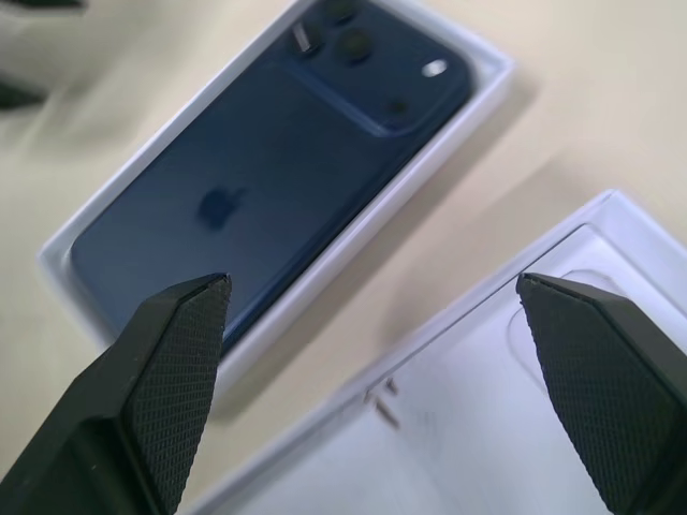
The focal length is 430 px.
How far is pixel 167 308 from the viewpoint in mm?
74

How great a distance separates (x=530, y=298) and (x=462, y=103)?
85mm

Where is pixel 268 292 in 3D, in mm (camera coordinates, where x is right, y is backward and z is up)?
(-23, -144, -12)

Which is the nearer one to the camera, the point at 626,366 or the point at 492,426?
the point at 626,366

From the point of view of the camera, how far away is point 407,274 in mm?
146

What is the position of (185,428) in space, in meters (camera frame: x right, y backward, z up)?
(-0.026, -0.072, -0.029)

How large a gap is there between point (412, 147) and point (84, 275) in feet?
0.432

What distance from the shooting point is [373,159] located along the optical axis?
0.149m

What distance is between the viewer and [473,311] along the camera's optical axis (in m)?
0.136

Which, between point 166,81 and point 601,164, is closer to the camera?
point 601,164

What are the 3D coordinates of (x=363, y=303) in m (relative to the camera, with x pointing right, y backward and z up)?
(0.009, -0.147, -0.016)

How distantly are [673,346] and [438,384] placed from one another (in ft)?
0.251

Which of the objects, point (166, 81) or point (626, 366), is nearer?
point (626, 366)

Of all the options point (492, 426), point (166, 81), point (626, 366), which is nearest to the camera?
point (626, 366)

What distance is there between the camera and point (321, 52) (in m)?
0.162

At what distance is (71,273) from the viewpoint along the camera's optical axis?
0.532 feet

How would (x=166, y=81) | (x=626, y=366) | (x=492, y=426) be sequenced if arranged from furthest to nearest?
1. (x=166, y=81)
2. (x=492, y=426)
3. (x=626, y=366)

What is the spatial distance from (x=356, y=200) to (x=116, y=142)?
12.2 cm

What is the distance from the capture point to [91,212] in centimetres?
16.6

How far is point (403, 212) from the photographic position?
0.495 ft

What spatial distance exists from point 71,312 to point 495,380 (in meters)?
0.163

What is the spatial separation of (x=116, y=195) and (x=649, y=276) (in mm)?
189

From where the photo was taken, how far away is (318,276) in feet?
0.486
